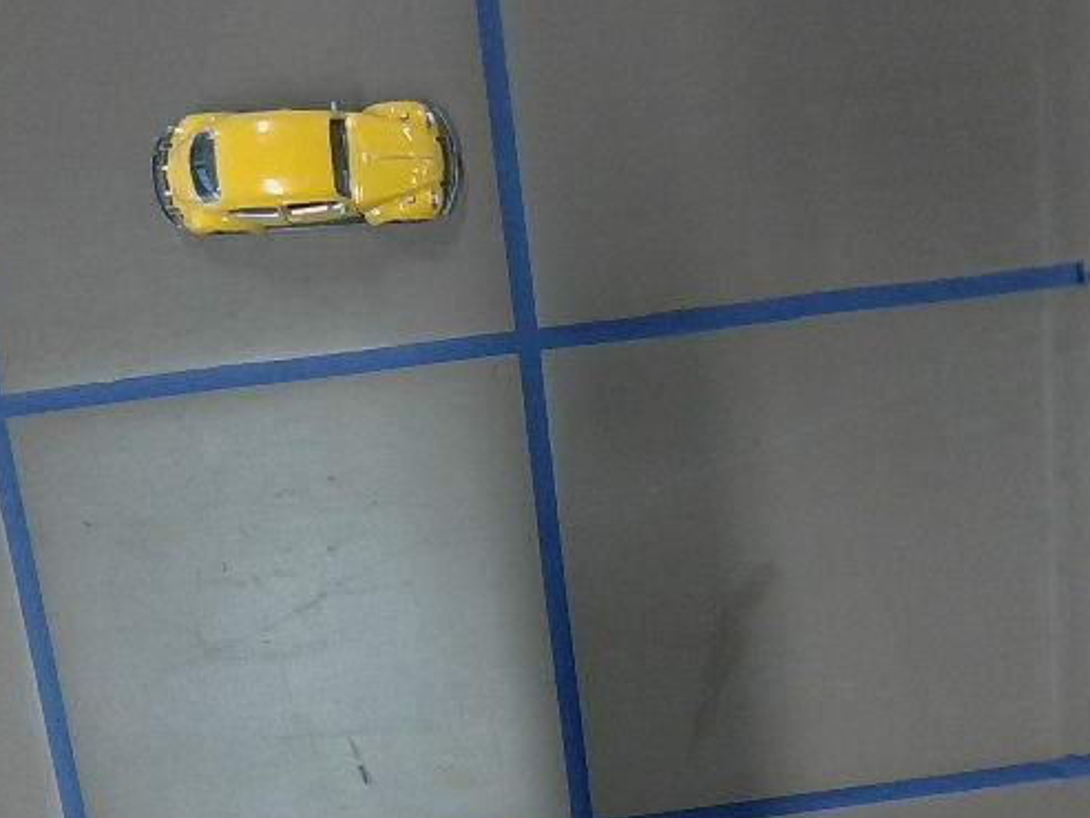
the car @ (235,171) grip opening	0.045 m
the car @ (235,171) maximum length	0.127 m
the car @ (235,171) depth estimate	0.417 m
